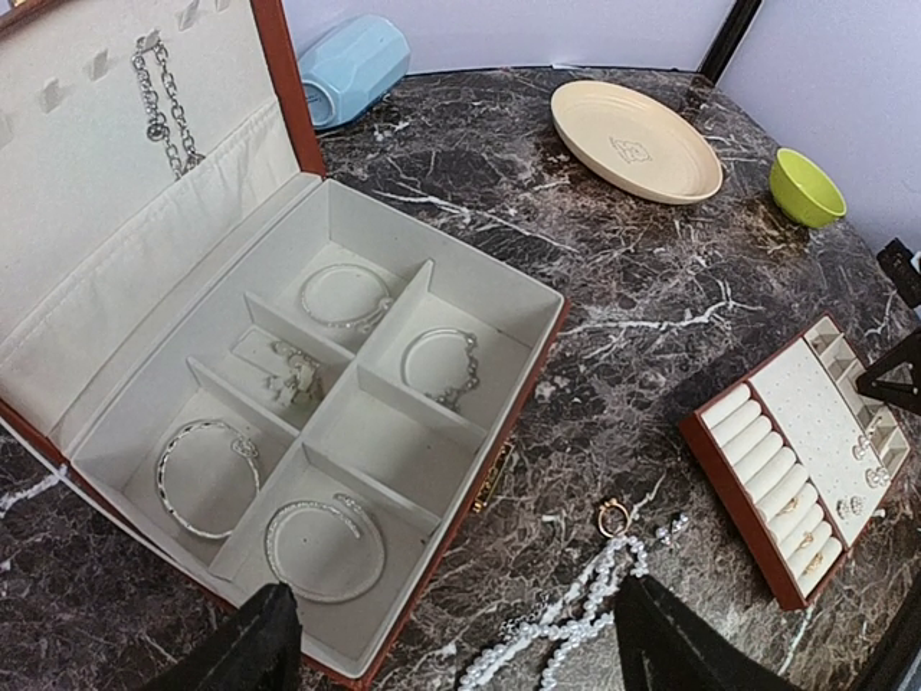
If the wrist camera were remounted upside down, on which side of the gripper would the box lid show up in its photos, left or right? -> right
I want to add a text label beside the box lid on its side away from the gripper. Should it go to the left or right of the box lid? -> left
